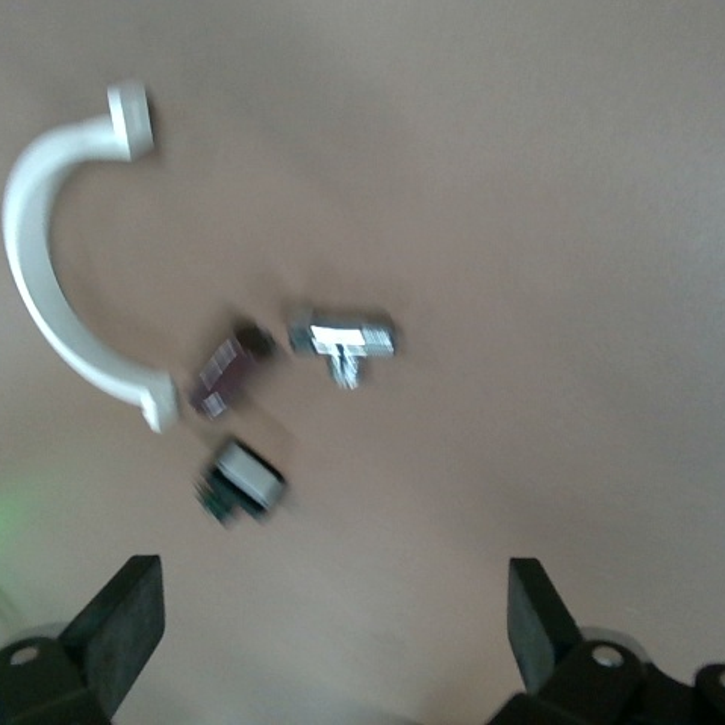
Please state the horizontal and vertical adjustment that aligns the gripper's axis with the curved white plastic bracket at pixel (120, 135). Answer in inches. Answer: 4.7 inches to the left, 6.7 inches up
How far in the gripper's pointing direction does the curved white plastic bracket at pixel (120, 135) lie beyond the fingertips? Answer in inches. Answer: 5.9 inches
